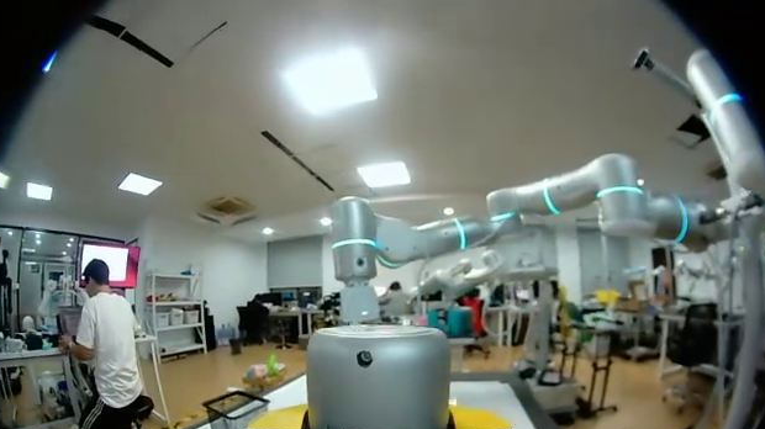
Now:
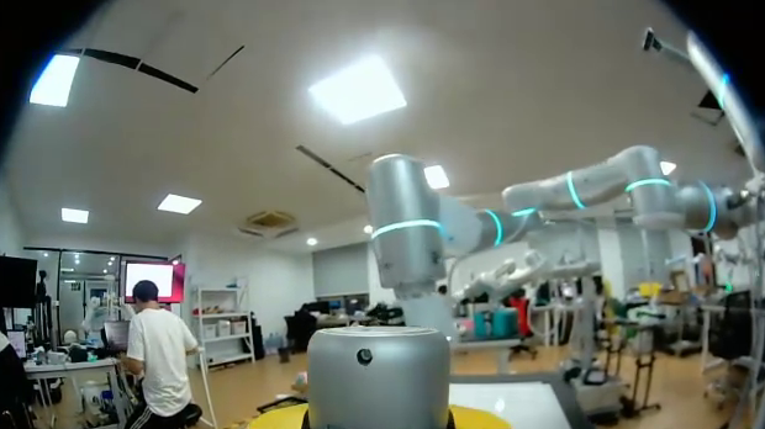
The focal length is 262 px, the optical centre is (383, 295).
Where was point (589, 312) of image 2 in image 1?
[545, 315]
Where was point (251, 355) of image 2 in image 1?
[203, 346]
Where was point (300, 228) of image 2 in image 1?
[257, 216]
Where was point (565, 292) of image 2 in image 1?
[521, 295]
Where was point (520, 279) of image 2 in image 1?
[476, 279]
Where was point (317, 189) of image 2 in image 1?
[278, 177]
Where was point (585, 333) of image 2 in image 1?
[540, 335]
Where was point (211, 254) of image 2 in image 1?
[167, 239]
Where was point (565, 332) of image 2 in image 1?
[520, 333]
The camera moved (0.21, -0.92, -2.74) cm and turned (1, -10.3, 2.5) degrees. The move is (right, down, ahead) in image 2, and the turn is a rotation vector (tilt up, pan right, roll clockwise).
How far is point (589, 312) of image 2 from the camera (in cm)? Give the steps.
In image 1: (545, 315)
Lens distortion: too large to triangulate
Depth ≈ 167.6 cm
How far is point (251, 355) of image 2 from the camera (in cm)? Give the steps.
In image 1: (203, 346)
Lens distortion: too large to triangulate
Depth ≈ 458.2 cm
